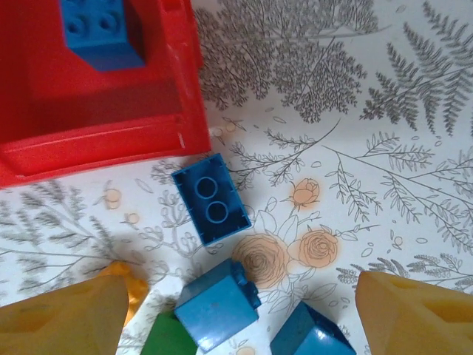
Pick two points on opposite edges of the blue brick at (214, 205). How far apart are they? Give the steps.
Physical size ≈ 4.8 cm
Opposite edges: (196, 164), (228, 235)
Size in pixels = √((228 − 196)² + (235 − 164)²) = 78 px
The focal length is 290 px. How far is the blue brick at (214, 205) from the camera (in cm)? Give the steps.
Distance from the camera = focal length × physical size ÷ size in pixels = 290 × 4.8 ÷ 78 = 17.8 cm
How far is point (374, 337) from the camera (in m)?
0.083
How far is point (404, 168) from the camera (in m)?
0.198
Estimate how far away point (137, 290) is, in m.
0.178
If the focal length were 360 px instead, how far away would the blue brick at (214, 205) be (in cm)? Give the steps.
Distance from the camera = focal length × physical size ÷ size in pixels = 360 × 4.8 ÷ 78 = 22.2 cm
